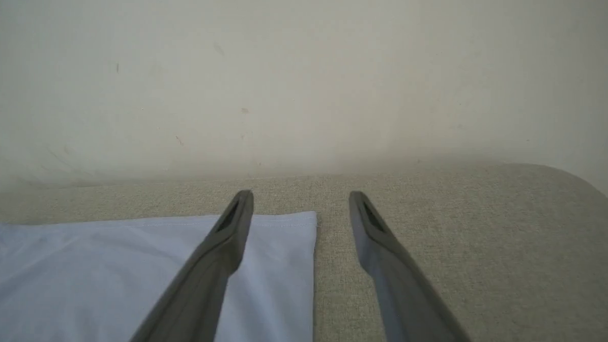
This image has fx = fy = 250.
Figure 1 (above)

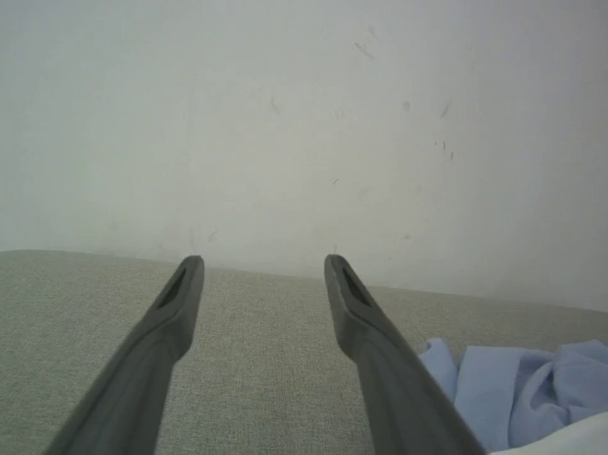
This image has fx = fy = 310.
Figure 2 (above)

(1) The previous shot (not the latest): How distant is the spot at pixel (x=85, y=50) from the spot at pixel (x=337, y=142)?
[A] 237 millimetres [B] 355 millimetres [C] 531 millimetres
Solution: B
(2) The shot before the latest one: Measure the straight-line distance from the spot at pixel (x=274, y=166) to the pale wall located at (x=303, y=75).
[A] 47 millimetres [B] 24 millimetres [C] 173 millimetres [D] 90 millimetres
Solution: C
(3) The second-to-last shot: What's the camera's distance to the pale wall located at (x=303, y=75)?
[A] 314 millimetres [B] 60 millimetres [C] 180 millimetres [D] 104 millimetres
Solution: A
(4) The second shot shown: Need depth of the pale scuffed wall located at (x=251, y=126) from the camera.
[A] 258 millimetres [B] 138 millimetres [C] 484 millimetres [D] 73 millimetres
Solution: C
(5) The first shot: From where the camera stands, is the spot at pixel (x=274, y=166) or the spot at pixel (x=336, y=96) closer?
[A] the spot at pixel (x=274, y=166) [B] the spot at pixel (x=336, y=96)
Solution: B
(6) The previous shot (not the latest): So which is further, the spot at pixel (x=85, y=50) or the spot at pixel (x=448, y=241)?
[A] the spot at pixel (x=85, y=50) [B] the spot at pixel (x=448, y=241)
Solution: A
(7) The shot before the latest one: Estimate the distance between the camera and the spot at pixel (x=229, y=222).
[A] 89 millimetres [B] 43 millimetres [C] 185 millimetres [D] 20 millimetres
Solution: A
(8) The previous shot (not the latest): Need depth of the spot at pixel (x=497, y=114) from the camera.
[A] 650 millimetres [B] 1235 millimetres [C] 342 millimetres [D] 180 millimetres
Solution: C
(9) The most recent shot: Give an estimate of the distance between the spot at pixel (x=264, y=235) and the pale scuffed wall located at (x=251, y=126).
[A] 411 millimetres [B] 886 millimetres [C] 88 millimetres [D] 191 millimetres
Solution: D
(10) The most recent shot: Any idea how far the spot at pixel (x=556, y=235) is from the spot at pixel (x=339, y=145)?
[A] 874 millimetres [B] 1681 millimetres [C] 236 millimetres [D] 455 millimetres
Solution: D
